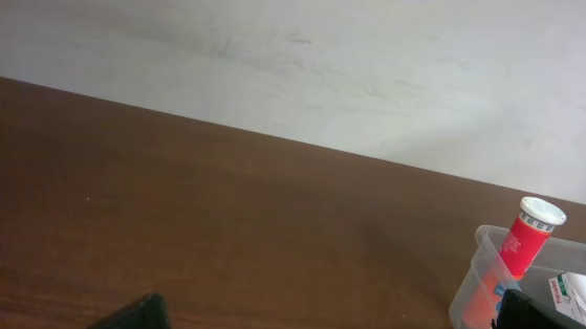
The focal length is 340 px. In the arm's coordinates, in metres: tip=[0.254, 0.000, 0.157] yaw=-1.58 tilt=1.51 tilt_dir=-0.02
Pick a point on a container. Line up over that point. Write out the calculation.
Container: pixel (474, 310)
Going straight down, the gripper lands: below the picture
Offset right in the picture ~ 0.154 m
Offset up in the picture ~ 0.135 m
Picture right, in the arm's axes = (cos(yaw), sin(yaw)) = (cos(-1.58), sin(-1.58)) = (-0.009, -1.000)
Picture up, in the arm's axes = (-sin(yaw), cos(yaw)) = (1.000, -0.009)
Move = offset right * picture right + offset up * picture up = 0.154 * (-0.009, -1.000) + 0.135 * (1.000, -0.009) = (0.134, -0.155) m
Target = tip + move = (0.254, 0.000) + (0.134, -0.155) = (0.388, -0.155) m
Length of the move = sqrt(0.134**2 + (-0.155)**2) = 0.205 m
Lined up to begin with (within 0.02 m)? 0.205 >= 0.02, so no
